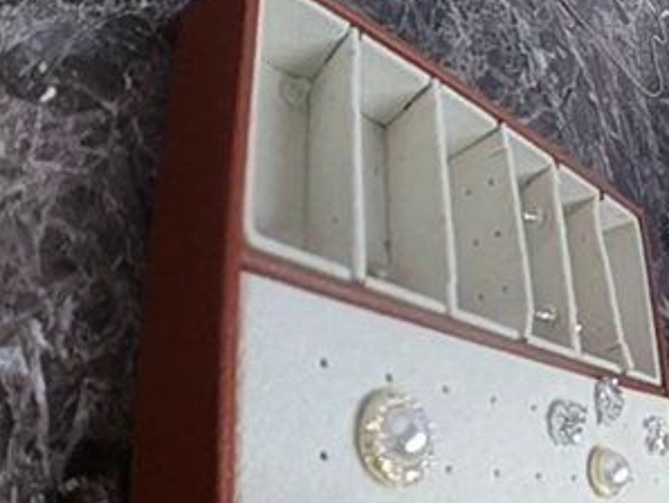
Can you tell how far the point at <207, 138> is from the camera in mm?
Approx. 123 millimetres
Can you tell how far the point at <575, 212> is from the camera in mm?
Approx. 205 millimetres
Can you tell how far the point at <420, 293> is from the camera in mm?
Approx. 145 millimetres
